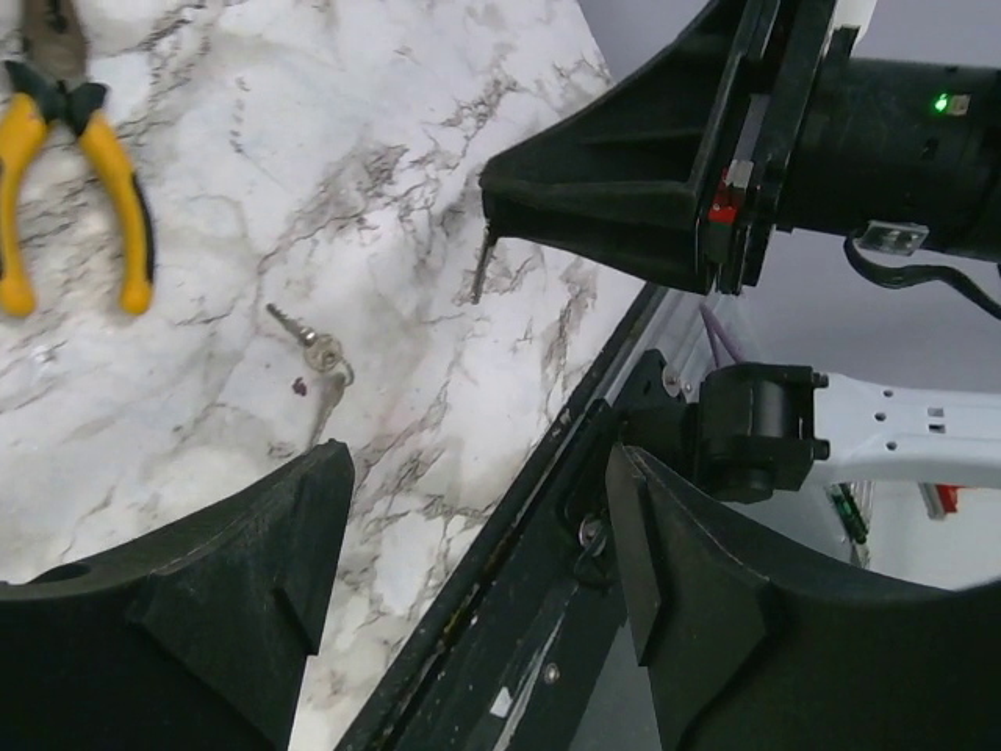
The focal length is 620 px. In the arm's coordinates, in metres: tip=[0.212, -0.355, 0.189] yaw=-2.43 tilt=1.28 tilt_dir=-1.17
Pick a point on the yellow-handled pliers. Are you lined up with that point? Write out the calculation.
Yellow-handled pliers: pixel (50, 85)
Spot straight below the gripper: (208, 502)
Gap right in the image ≈ -0.086 m
Gap up in the image ≈ 0.152 m
Image right, in the arm's axes = (cos(yaw), sin(yaw)) = (cos(-2.43), sin(-2.43)) = (-0.757, -0.653)
Image up, in the arm's axes = (-sin(yaw), cos(yaw)) = (0.653, -0.757)
Move = gap right × image right + gap up × image up = -0.086 × (-0.757, -0.653) + 0.152 × (0.653, -0.757) = (0.164, -0.059) m
Target = tip + move = (0.212, -0.355) + (0.164, -0.059) = (0.376, -0.414) m
Length of the move = √(0.164² + (-0.059)²) = 0.174 m
Lined up (within 0.02 m)? 0.174 ≥ 0.02, so no
